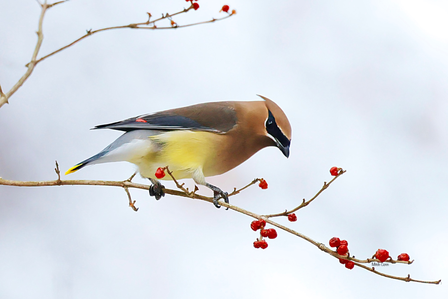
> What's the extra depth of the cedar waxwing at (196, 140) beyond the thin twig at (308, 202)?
6.7 centimeters
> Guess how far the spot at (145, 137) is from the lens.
46.1 centimeters
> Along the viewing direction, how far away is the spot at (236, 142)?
46.2 centimeters
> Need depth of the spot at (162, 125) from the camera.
46.9 centimeters
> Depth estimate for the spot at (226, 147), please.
46.0 centimeters
